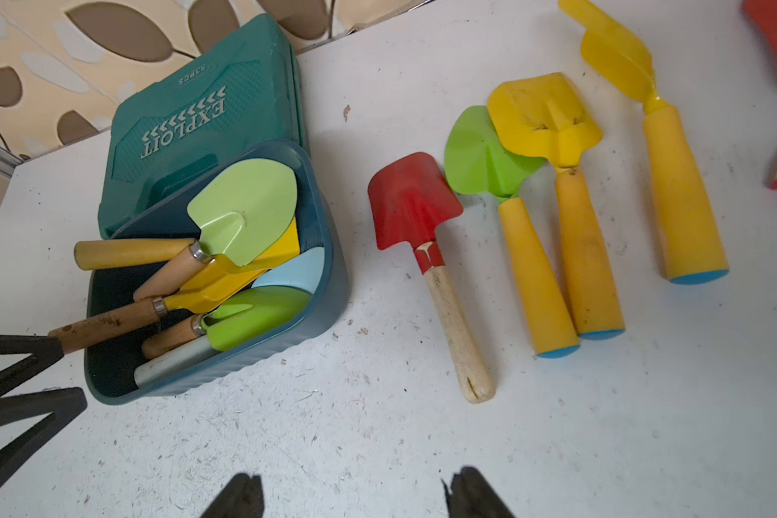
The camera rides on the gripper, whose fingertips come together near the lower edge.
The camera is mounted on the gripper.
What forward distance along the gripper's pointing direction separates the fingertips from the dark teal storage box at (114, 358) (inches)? ~7.6 inches
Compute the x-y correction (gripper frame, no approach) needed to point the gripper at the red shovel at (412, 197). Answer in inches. Right 1.9 inches; up 1.3 inches
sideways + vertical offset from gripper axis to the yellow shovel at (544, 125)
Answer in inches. Right 5.4 inches; up 3.2 inches
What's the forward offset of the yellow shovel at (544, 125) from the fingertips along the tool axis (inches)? ~8.2 inches
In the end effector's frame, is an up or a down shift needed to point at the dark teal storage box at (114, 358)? Down
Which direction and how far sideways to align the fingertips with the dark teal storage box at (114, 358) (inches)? Left 8.5 inches
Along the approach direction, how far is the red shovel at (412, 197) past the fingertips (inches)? ~8.4 inches
